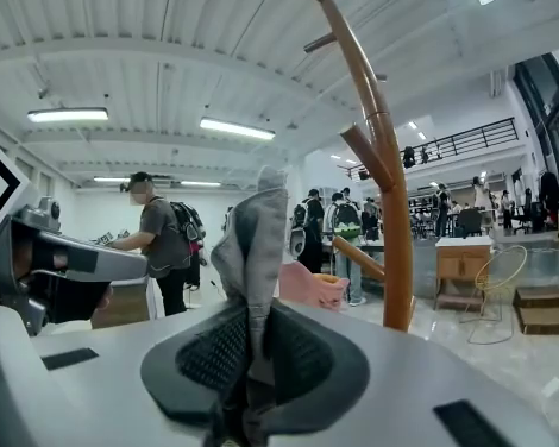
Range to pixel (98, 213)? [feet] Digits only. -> 12.9
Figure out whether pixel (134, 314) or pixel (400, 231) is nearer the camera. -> pixel (400, 231)
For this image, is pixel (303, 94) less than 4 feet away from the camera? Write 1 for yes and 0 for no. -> 0
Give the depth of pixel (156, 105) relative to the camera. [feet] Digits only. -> 6.7
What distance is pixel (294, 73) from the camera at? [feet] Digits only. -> 6.2
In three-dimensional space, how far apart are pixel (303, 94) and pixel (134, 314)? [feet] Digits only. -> 10.4
